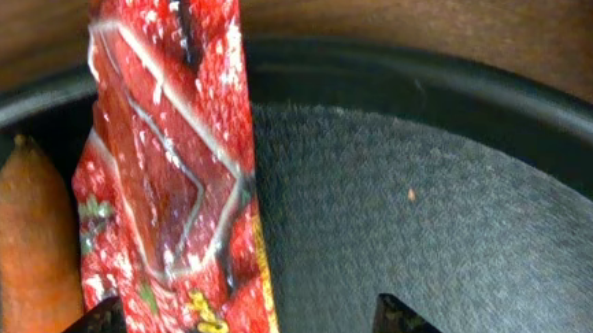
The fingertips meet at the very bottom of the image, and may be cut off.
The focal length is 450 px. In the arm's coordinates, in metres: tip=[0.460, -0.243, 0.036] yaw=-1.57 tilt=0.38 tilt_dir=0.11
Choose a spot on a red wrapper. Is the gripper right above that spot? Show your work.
Red wrapper: pixel (174, 255)
Where the gripper would land: (251, 300)
Gap right in the image ≈ -0.017 m
Gap up in the image ≈ 0.012 m
Image right, in the arm's axes = (cos(yaw), sin(yaw)) = (cos(-1.57), sin(-1.57)) = (0.001, -1.000)
Image up, in the arm's axes = (-sin(yaw), cos(yaw)) = (1.000, 0.001)
Move = gap right * image right + gap up * image up = -0.017 * (0.001, -1.000) + 0.012 * (1.000, 0.001) = (0.012, 0.017) m
Goal = tip + move = (0.460, -0.243) + (0.012, 0.017) = (0.472, -0.226) m
Length of the move = sqrt(0.012^2 + 0.017^2) = 0.021 m
Lined up (within 0.02 m)? 0.021 >= 0.02, so no
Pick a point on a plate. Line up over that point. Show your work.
Plate: pixel (463, 195)
Where the gripper would land: (251, 300)
Gap right in the image ≈ 0.061 m
Gap up in the image ≈ 0.022 m
Image right, in the arm's axes = (cos(yaw), sin(yaw)) = (cos(-1.57), sin(-1.57)) = (0.001, -1.000)
Image up, in the arm's axes = (-sin(yaw), cos(yaw)) = (1.000, 0.001)
Move = gap right * image right + gap up * image up = 0.061 * (0.001, -1.000) + 0.022 * (1.000, 0.001) = (0.022, -0.061) m
Goal = tip + move = (0.460, -0.243) + (0.022, -0.061) = (0.482, -0.304) m
Length of the move = sqrt(0.022^2 + (-0.061)^2) = 0.065 m
Lined up before moving (within 0.02 m)? 0.065 >= 0.02, so no
